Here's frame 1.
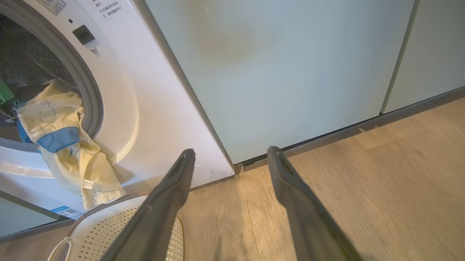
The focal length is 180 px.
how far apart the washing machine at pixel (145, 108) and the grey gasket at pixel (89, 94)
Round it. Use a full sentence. The straight-line distance between the washing machine at pixel (145, 108) and the grey gasket at pixel (89, 94) is 10 cm.
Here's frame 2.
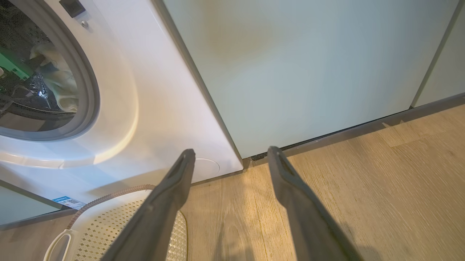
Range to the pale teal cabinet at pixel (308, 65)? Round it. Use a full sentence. The distance between the lens and the pale teal cabinet at pixel (308, 65) is 28 cm.
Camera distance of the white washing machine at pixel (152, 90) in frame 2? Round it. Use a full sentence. Seen from the camera, the white washing machine at pixel (152, 90) in frame 2 lies at a depth of 28 cm.
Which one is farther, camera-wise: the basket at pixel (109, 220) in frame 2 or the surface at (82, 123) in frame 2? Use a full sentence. Ranking the basket at pixel (109, 220) in frame 2 and the surface at (82, 123) in frame 2 by depth, the farther comes out as the basket at pixel (109, 220) in frame 2.
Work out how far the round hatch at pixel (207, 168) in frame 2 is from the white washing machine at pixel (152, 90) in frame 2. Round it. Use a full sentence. Measured point to point, the round hatch at pixel (207, 168) in frame 2 and the white washing machine at pixel (152, 90) in frame 2 are 25 cm apart.
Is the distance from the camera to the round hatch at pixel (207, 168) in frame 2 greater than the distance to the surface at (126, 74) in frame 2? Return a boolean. true
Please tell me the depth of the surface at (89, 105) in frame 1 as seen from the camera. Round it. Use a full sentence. From where the picture was taken, the surface at (89, 105) in frame 1 is about 32 cm away.
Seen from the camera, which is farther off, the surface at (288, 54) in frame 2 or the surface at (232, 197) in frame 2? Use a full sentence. Of the surface at (288, 54) in frame 2 and the surface at (232, 197) in frame 2, the one sitting further away is the surface at (232, 197) in frame 2.
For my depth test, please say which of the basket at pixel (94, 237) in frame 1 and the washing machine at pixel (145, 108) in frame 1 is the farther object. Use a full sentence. Between the basket at pixel (94, 237) in frame 1 and the washing machine at pixel (145, 108) in frame 1, the object deeper in the scene is the basket.
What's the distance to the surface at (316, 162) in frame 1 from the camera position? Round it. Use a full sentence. From where the picture was taken, the surface at (316, 162) in frame 1 is about 51 cm away.
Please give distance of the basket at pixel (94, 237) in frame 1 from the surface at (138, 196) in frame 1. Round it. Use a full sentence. The distance of the basket at pixel (94, 237) in frame 1 from the surface at (138, 196) in frame 1 is about 19 cm.
